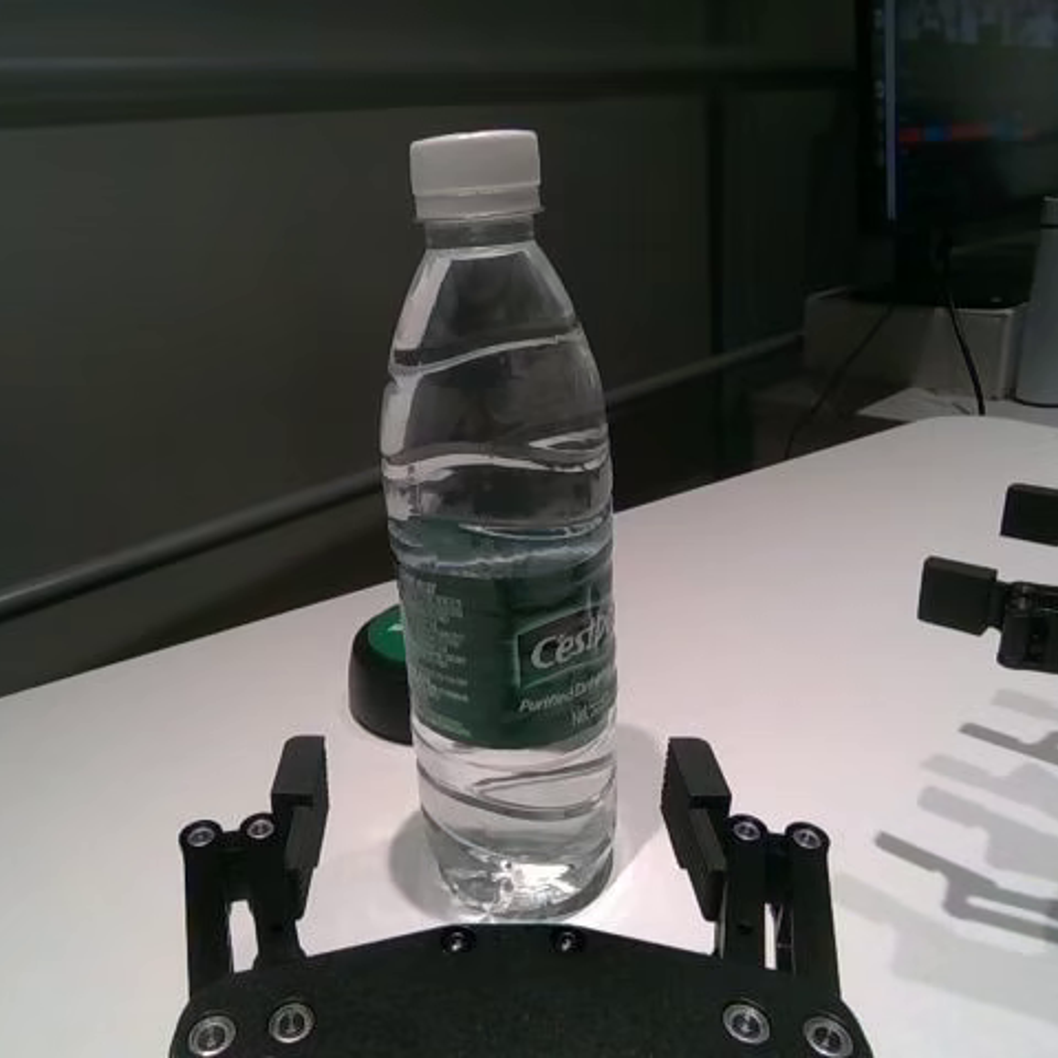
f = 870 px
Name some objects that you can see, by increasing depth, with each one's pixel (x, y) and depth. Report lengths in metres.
clear plastic water bottle: [494, 437], 0.225 m
green and black button: [378, 679], 0.375 m

